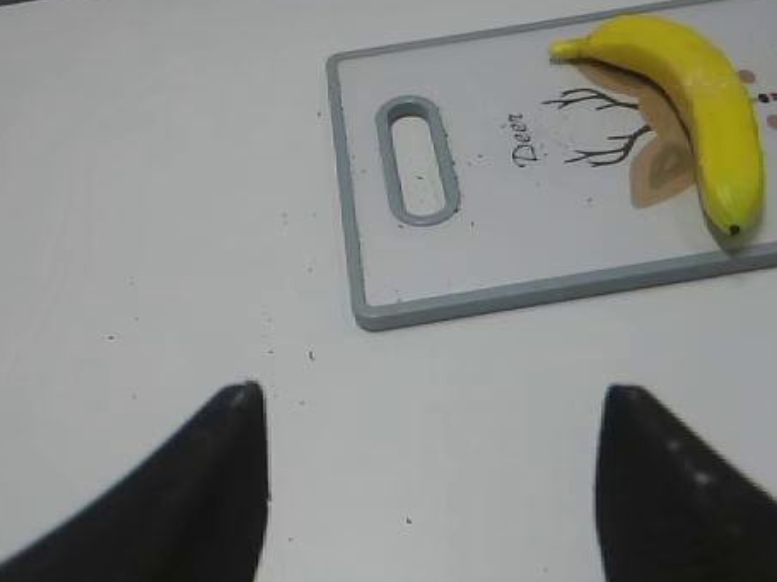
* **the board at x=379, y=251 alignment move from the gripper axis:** 24 millimetres left, 95 millimetres down.
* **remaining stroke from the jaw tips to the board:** 306 millimetres.
